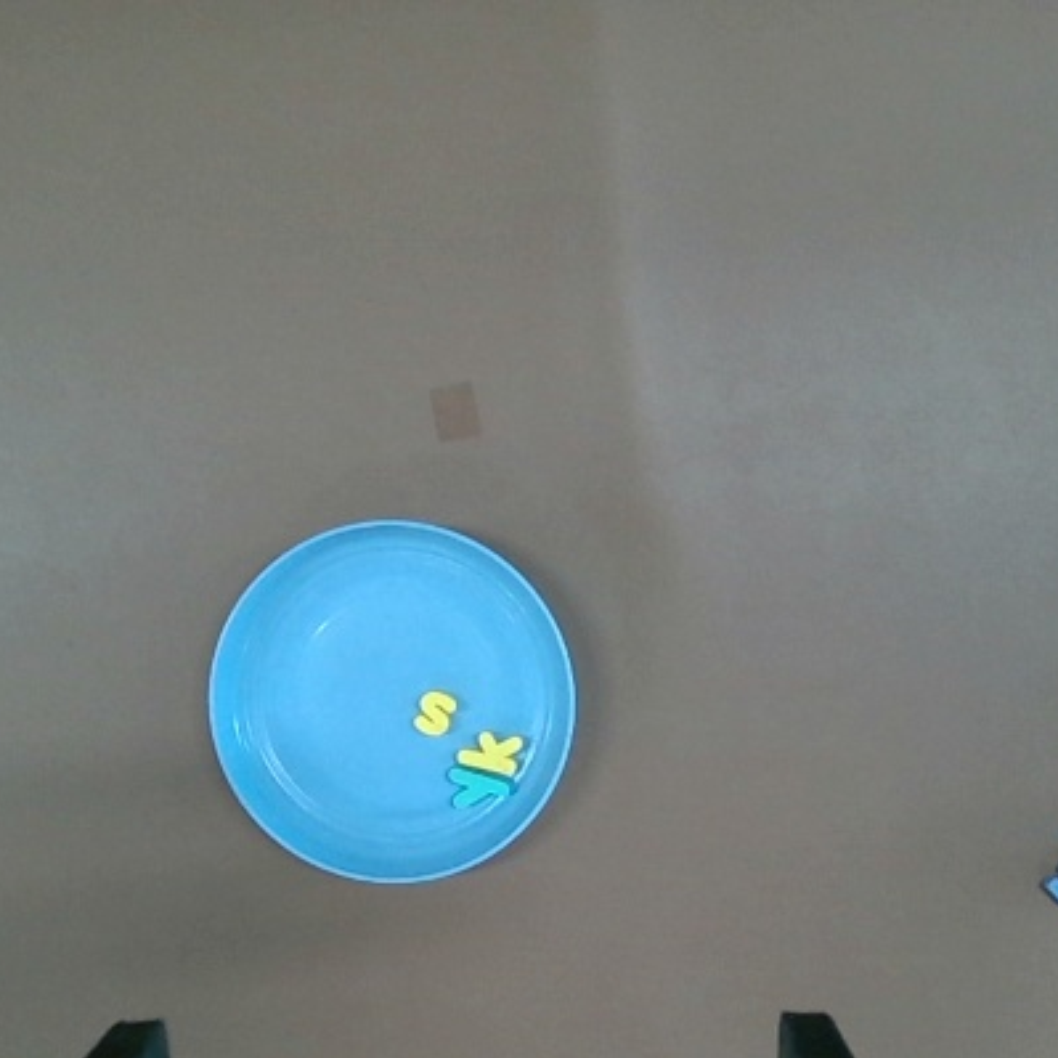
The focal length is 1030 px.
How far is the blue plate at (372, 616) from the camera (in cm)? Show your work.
Actual size ~ 19.6 cm
Opposite edges: (210, 701), (574, 701)
Size in the image = 574 - 210 = 364 px
Distance from the camera = focal length * actual size / size in the image = 1030 * 19.6 / 364 = 55.5 cm
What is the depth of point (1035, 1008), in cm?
59.2
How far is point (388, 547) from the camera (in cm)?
56.1
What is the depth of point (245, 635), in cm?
55.4
